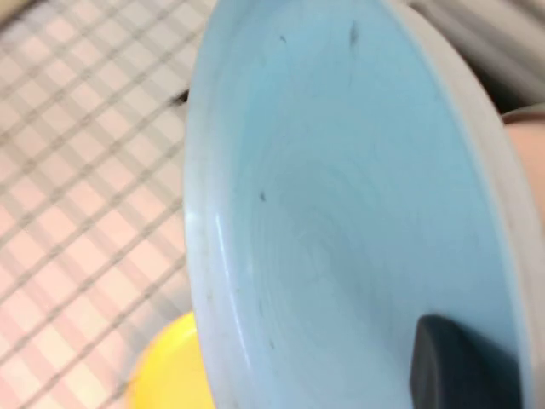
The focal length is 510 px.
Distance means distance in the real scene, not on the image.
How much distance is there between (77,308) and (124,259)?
0.061 metres

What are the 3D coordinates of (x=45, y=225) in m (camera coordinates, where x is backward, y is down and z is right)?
(-0.517, 0.015, -0.220)

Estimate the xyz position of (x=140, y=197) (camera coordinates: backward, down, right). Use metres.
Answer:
(-0.518, -0.013, -0.125)

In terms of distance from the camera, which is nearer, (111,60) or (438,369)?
(438,369)

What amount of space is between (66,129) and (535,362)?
21.18 inches

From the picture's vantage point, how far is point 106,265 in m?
0.497

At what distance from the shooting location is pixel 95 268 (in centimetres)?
49.7

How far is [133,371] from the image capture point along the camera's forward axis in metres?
0.462

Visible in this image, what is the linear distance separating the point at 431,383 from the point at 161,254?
421 mm

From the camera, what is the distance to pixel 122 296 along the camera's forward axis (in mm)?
485

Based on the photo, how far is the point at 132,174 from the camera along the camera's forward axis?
0.528m

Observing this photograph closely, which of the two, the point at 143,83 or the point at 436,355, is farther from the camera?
the point at 143,83

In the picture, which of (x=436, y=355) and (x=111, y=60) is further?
(x=111, y=60)

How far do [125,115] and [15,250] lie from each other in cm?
17.6

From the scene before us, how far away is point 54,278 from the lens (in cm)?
49.7

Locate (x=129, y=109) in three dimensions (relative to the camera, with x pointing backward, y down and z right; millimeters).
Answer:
(-556, -109, -146)

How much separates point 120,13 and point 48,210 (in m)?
0.249

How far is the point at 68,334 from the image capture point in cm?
47.8

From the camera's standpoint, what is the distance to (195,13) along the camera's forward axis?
597 millimetres

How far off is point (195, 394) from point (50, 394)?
129 millimetres

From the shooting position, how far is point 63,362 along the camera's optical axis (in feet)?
1.540
